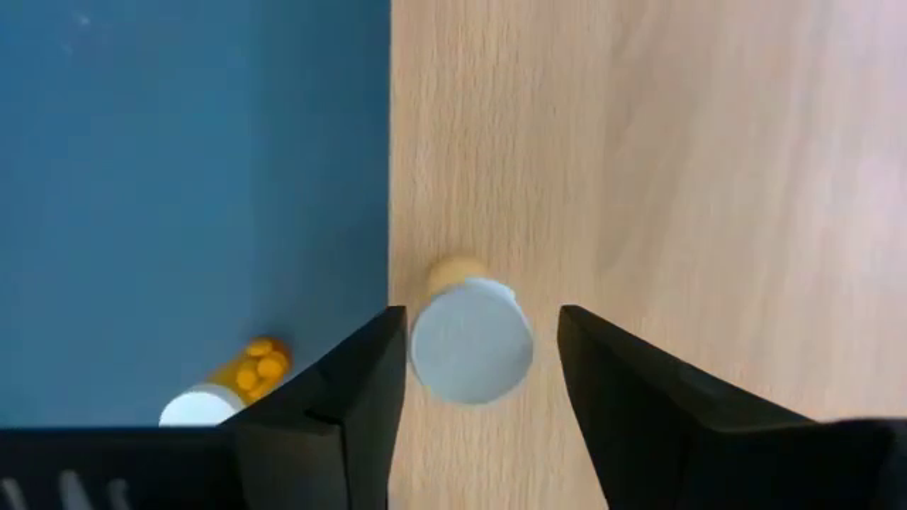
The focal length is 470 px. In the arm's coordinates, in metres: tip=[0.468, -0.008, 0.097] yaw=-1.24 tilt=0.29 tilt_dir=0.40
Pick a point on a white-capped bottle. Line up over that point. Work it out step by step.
White-capped bottle: at (471, 340)
Where the gripper would land: (495, 331)
Offset right in the image ≈ -0.005 m
Offset up in the image ≈ 0.000 m
Image right, in the arm's axes = (cos(yaw), sin(yaw)) = (cos(-1.24), sin(-1.24)) = (0.325, -0.946)
Image up, in the arm's axes = (-sin(yaw), cos(yaw)) = (0.946, 0.325)
Move = offset right · image right + offset up · image up = -0.005 · (0.325, -0.946) + 0.000 · (0.946, 0.325) = (-0.002, 0.005) m
New position = tip + move = (0.468, -0.008) + (-0.002, 0.005) = (0.466, -0.003) m
Length of the move = √((-0.002)² + 0.005²) = 0.005 m
Lined up before the move (within 0.02 m)? 0.005 < 0.02, so yes
